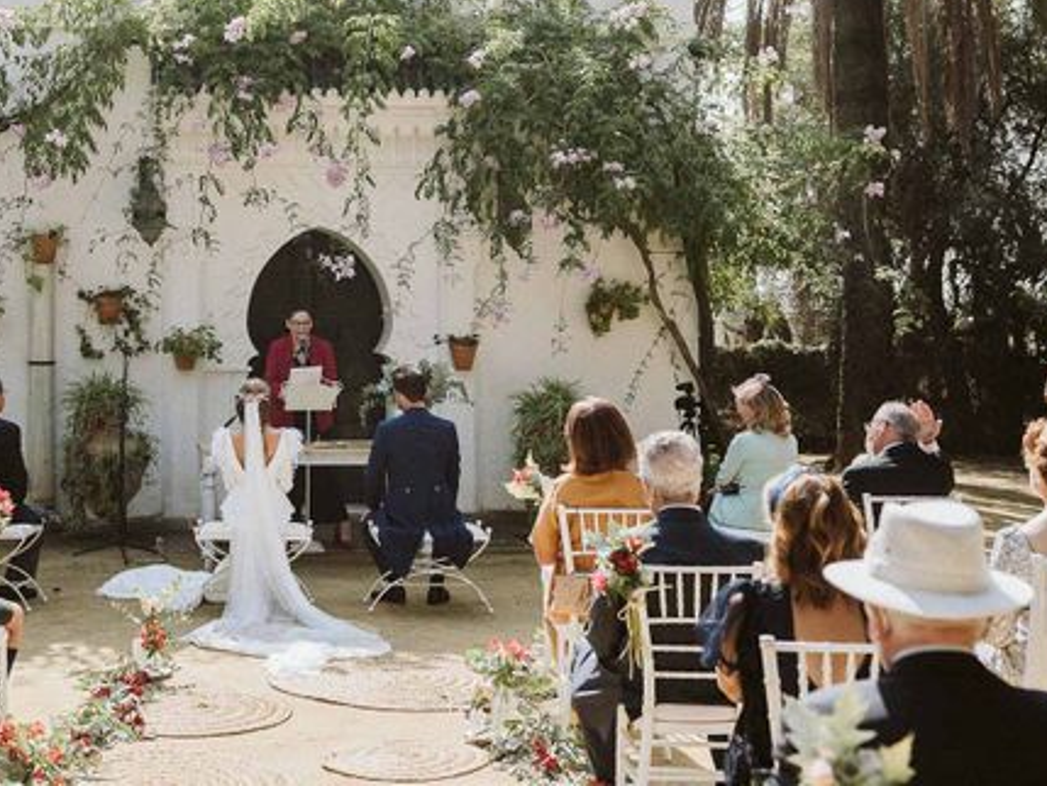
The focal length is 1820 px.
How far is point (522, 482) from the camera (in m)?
8.812
